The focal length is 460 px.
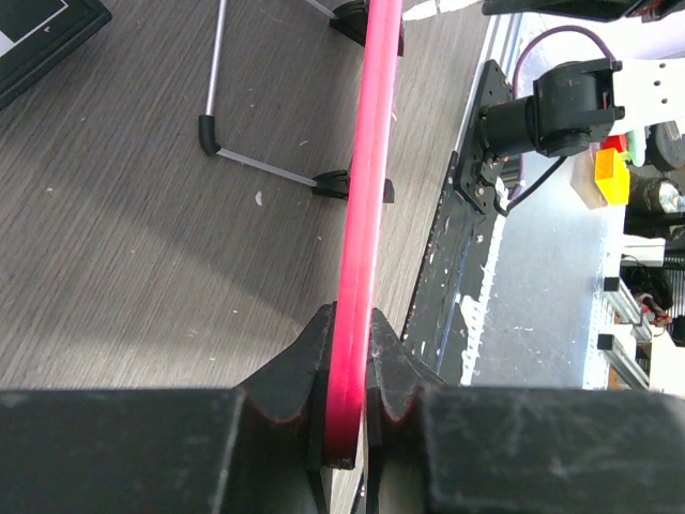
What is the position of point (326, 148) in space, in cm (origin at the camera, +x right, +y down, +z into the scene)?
(-1.3, -9.0, 38.7)

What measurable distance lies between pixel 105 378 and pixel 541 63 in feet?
2.446

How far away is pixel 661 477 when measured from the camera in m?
0.029

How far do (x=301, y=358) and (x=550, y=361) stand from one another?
66.9cm

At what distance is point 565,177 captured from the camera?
2.494ft

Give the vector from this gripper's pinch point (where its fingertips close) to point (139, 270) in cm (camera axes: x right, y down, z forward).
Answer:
(-12.1, -1.1, 12.7)

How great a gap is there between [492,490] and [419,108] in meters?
0.487

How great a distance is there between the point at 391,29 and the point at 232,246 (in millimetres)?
249

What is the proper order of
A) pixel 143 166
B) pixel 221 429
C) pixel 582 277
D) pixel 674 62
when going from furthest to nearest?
pixel 582 277, pixel 674 62, pixel 143 166, pixel 221 429

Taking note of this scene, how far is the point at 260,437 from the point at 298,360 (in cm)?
5.3

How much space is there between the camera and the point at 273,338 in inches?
13.35

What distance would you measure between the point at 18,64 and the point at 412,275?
13.48 inches

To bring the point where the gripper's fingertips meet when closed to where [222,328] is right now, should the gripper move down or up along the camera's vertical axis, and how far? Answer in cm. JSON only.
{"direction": "down", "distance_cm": 2.9}

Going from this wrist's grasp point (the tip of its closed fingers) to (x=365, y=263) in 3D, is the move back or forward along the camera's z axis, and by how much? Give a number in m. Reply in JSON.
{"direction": "back", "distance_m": 0.064}

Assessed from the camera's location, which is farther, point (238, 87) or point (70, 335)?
point (238, 87)

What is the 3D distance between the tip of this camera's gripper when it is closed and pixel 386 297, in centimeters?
28.4

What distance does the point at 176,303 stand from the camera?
0.291 metres

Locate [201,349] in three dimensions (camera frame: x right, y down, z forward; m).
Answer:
(-0.091, 0.060, 0.300)

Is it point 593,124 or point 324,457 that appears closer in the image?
point 324,457

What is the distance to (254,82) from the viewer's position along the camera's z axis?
339 millimetres

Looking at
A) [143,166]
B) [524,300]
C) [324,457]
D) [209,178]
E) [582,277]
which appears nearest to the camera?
[324,457]

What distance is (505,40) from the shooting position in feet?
2.058

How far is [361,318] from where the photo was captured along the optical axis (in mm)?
82

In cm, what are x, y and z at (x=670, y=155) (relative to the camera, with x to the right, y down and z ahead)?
(125.9, -38.8, 172.8)

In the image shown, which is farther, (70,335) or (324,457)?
(70,335)

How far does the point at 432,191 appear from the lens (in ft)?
1.610

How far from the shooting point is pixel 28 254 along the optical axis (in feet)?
0.781
